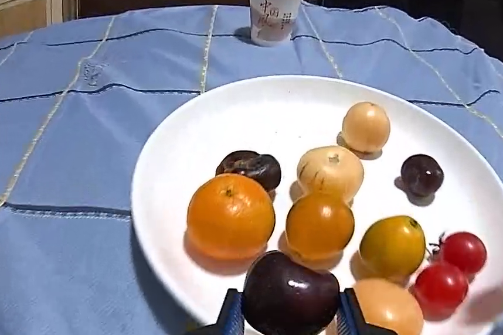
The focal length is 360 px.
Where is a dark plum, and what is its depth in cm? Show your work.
Position in the image: (291, 297)
Opposite edges: (245, 281), (332, 320)
Span in the image = √((332 - 245)² + (320 - 281)²) = 95 px
Physical span ≈ 3.1 cm
Distance = focal length · physical span / span in the image = 360 · 3.1 / 95 = 11.7 cm
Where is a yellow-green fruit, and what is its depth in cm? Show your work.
Position in the image: (391, 245)
Opposite edges: (372, 271), (417, 223)
Span in the image = √((417 - 372)² + (271 - 223)²) = 66 px
Physical span ≈ 3.6 cm
Distance = focal length · physical span / span in the image = 360 · 3.6 / 66 = 19.6 cm
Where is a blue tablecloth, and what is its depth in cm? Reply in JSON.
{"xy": [60, 153], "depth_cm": 25.3}
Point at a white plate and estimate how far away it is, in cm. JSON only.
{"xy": [200, 129], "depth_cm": 25.3}
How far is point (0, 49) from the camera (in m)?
0.381
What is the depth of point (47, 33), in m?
0.424
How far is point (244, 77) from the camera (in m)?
0.367
